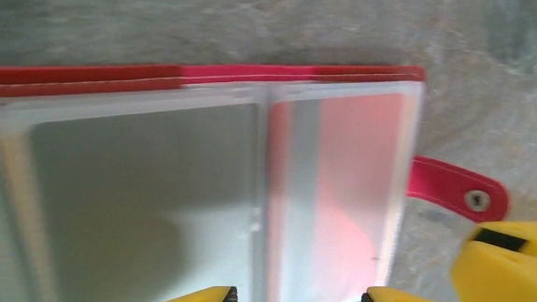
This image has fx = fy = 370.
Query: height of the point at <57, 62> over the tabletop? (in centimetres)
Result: 0.0
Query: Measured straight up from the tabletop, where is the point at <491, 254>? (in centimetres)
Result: 5.7
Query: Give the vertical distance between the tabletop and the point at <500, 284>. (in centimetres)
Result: 6.4
